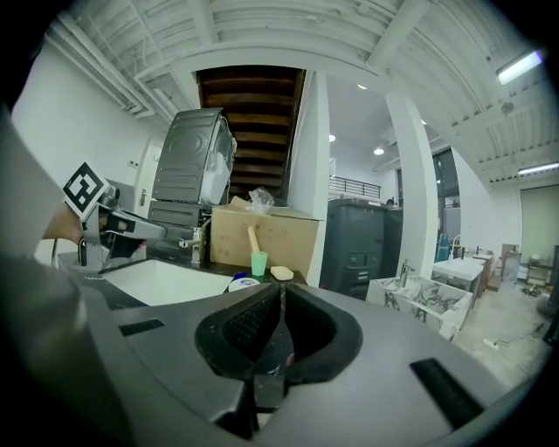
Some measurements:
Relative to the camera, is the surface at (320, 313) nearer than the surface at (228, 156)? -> Yes
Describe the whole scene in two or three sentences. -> A wide fisheye view shows a workshop-like room with white walls and a white ceiling with exposed beams. In front of the black gripper are a white tray, a small green cup and a cardboard box, with dark stacked cases behind them. Dark stairs rise in the background, and the right side opens onto a longer space with a table and clutter.
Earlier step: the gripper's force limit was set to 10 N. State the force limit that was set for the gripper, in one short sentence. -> The gripper's force limit was set to 10 N.
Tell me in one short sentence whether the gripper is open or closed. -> The gripper looks closed, with its black fingertips together in the middle.
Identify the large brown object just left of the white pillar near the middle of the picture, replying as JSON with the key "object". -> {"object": "cardboard box"}
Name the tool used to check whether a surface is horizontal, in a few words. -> A spirit level
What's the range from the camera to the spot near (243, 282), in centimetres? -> 34 cm or so.
